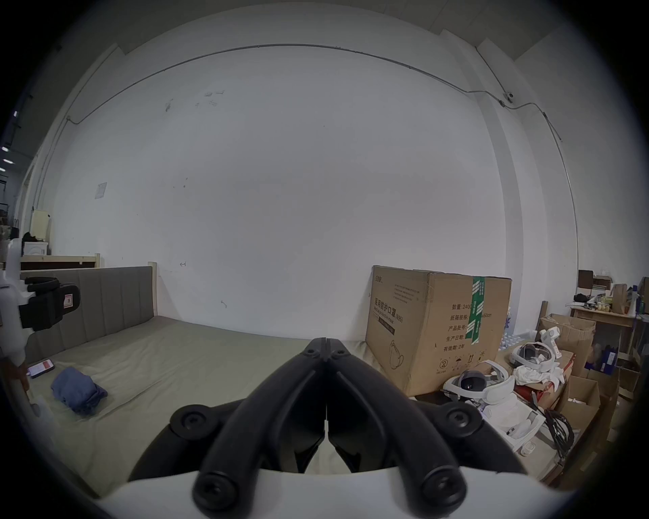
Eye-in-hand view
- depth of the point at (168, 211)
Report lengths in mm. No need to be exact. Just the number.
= 1060
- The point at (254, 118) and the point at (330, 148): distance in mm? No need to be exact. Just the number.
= 628
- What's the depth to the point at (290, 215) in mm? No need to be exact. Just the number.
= 1145
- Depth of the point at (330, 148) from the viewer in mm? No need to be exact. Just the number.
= 1161
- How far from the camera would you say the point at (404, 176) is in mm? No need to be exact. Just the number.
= 1197
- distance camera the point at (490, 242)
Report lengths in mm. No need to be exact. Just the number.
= 1262
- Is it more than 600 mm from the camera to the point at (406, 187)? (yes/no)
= yes
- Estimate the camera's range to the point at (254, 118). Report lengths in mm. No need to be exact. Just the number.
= 1108
